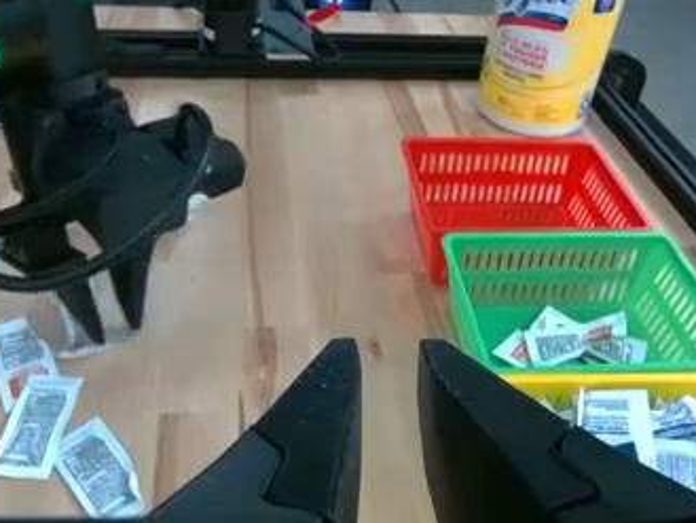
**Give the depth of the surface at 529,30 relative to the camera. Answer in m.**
0.587m

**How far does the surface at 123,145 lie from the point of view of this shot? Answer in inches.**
12.8in

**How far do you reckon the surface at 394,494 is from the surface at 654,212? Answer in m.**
0.354m

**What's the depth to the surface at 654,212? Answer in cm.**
57.0cm

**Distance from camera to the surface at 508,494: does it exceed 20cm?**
no

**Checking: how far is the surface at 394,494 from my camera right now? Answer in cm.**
35.2cm

